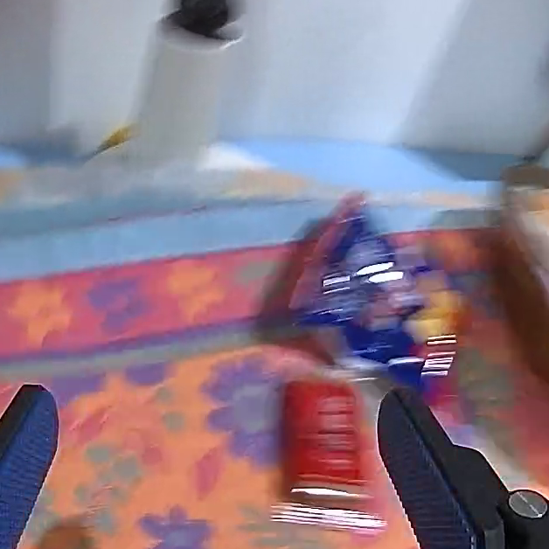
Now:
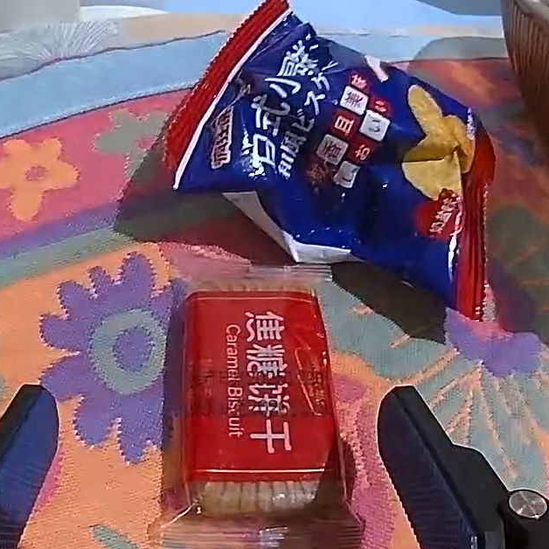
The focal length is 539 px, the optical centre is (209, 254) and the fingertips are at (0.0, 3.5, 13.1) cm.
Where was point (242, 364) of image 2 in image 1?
[323, 422]
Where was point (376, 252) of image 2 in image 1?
[394, 370]
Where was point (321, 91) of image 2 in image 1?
[383, 274]
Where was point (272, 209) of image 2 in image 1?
[343, 337]
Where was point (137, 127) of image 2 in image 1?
[266, 266]
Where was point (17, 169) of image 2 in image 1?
[186, 282]
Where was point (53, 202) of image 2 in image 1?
[209, 311]
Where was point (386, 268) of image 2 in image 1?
[398, 379]
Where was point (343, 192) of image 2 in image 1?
[383, 334]
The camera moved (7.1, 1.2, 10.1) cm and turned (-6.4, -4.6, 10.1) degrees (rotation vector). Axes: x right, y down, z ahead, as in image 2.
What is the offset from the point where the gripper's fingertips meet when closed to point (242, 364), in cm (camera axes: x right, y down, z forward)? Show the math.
Match in image 1: (323, 422)
Lens distortion: small
With the camera's turn undone = (323, 422) rotated by (6.4, 4.6, -10.1) degrees = (388, 335)
Shift in x = 388 - 242 = 146 px
Pixels from centre = 388 - 209 = 179 px
Depth = (focal length * move right - pixels from centre * move ahead) / shift = (539 * 7.1 - 179 * 10.1) / 146 = (3826.9 - 1807.9) / 146 = 2019 / 146 = 13.8 cm
Right of the camera = (x - centre x) * depth / focal length = (242 - 209) * 13.8 / 539 = 0.8 cm
Down from the camera = (y - centre y) * depth / focal length = (364 - 254) * 13.8 / 539 = 2.8 cm
Offset = (right, down, depth) - fingertips = (0.8, 2.8, 13.8) - (0.0, 3.5, 13.1) = (0.8, -0.7, 0.7) cm
Would the fingertips close on that exact spot? maybe
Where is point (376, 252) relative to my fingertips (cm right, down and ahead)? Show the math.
Match in image 1: (394, 370)
Lens distortion: too large to triangulate
Depth ~ 15.4 cm
Right of the camera = (x - centre x) * depth / focal length = (376 - 209) * 15.4 / 539 = 4.8 cm
Down from the camera = (y - centre y) * depth / focal length = (252 - 254) * 15.4 / 539 = -0.1 cm
Offset = (right, down, depth) - fingertips = (4.8, -0.1, 15.4) - (0.0, 3.5, 13.1) = (4.8, -3.6, 2.3) cm
Would the fingertips close on that exact spot? no
